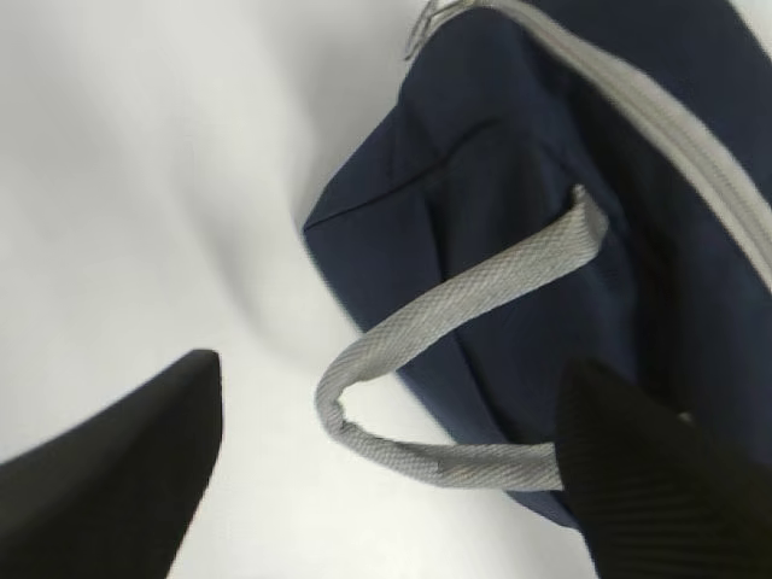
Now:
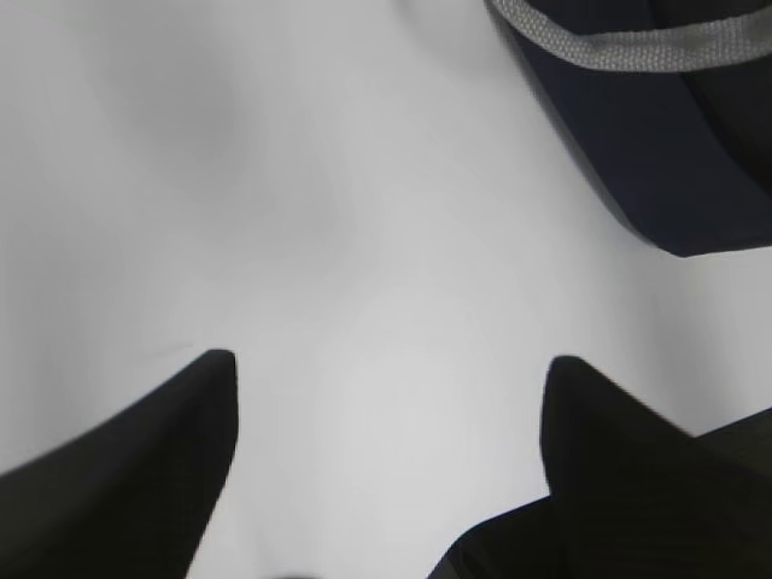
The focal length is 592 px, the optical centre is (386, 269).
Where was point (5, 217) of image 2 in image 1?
out of view
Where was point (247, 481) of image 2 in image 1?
out of view
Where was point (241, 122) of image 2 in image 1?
hidden
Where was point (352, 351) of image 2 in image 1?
out of view
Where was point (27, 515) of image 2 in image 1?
on the gripper
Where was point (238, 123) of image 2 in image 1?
hidden
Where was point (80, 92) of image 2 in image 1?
out of view
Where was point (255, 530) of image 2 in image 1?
out of view
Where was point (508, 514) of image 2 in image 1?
out of view
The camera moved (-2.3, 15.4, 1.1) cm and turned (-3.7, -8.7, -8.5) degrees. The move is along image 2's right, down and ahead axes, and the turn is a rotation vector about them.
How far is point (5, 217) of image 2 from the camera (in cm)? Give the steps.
In image 1: out of view, so can't triangulate
Depth: about 36.2 cm
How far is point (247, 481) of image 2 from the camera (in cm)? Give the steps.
In image 1: out of view, so can't triangulate
Depth: about 36.6 cm
